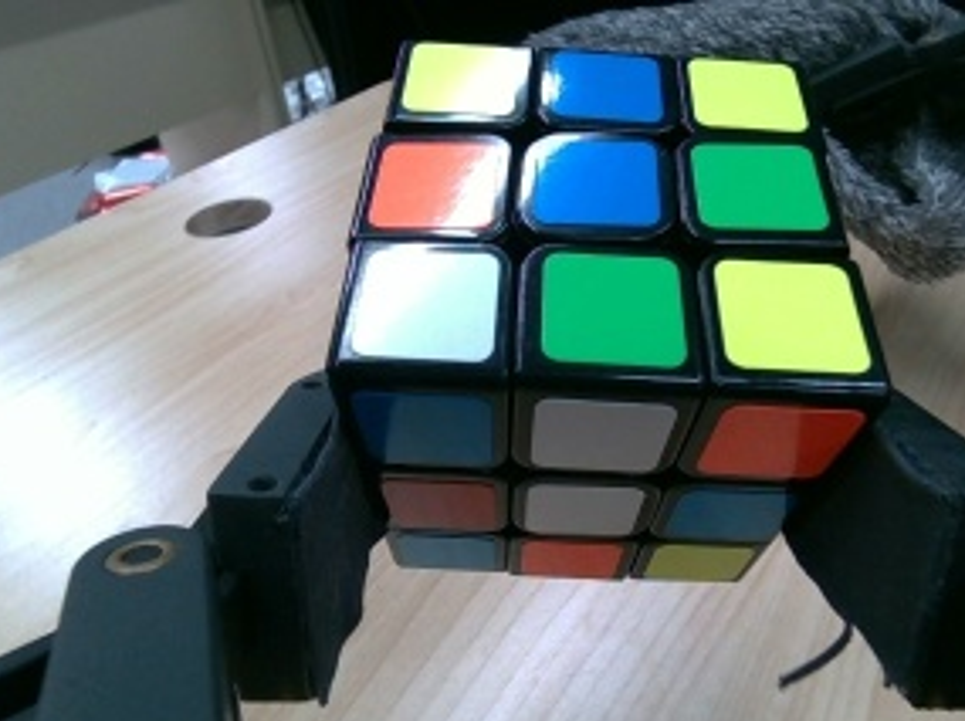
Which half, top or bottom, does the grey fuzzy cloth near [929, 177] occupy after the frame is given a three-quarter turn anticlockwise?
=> bottom
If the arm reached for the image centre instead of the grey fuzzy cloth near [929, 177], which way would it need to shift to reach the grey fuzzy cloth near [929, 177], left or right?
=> right
